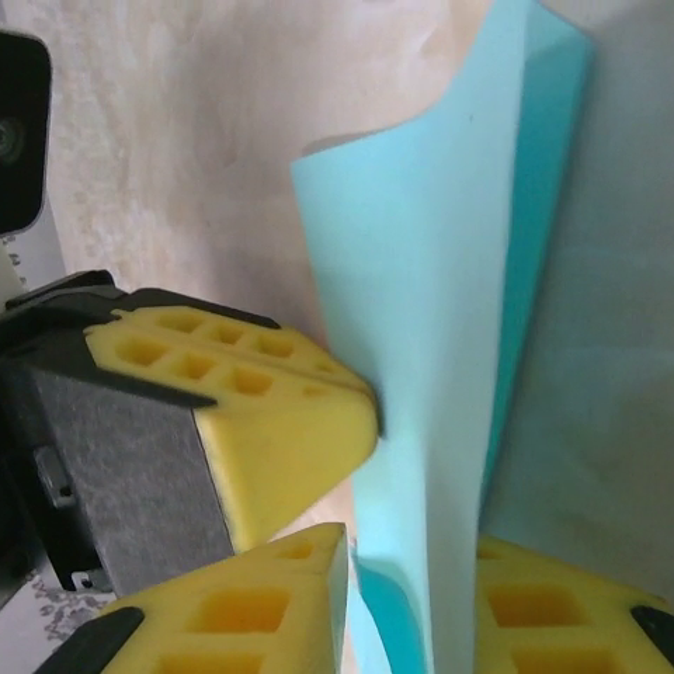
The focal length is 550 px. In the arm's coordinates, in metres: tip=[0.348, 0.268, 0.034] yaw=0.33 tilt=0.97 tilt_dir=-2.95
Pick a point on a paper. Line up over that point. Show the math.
Paper: at (410, 211)
Going straight down, the gripper lands at: (487, 503)
Error right in the image ≈ -0.020 m
Error up in the image ≈ 0.053 m
Image right, in the arm's axes = (cos(yaw), sin(yaw)) = (cos(0.33), sin(0.33)) = (0.946, 0.324)
Image up, in the arm's axes = (-sin(yaw), cos(yaw)) = (-0.324, 0.946)
Move = error right · image right + error up · image up = -0.020 · (0.946, 0.324) + 0.053 · (-0.324, 0.946) = (-0.036, 0.044) m
New position = tip + move = (0.348, 0.268) + (-0.036, 0.044) = (0.312, 0.312) m
Distance to move = √((-0.036)² + 0.044²) = 0.057 m
Already lined up (within 0.02 m)? 0.057 ≥ 0.02, so no
